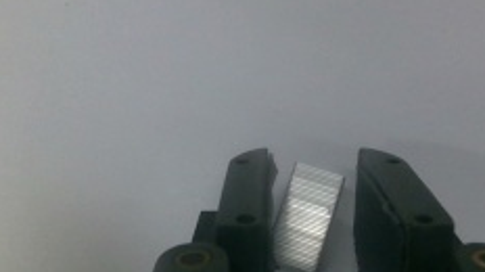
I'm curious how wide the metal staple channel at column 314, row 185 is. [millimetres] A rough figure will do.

12

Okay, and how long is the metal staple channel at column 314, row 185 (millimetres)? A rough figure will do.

23

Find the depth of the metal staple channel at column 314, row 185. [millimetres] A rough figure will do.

108

